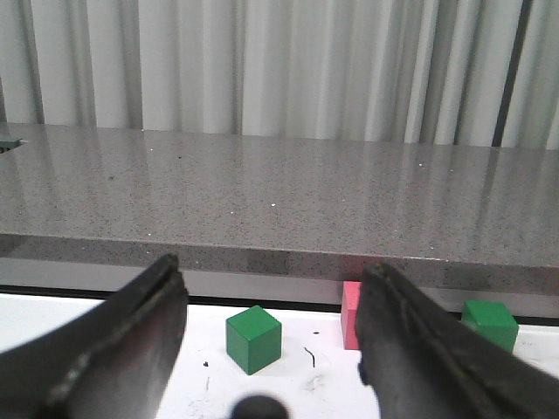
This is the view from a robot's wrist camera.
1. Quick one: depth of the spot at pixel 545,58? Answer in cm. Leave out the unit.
107.7
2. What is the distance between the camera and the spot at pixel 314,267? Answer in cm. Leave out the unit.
58.2
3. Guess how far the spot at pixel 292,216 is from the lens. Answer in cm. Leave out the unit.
67.8
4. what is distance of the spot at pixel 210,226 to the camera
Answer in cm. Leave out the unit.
63.6
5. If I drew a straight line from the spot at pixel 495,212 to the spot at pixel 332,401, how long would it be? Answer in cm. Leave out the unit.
44.0
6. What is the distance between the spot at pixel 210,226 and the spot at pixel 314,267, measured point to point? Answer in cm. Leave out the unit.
16.7
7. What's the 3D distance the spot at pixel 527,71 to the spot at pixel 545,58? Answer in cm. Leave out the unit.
5.4
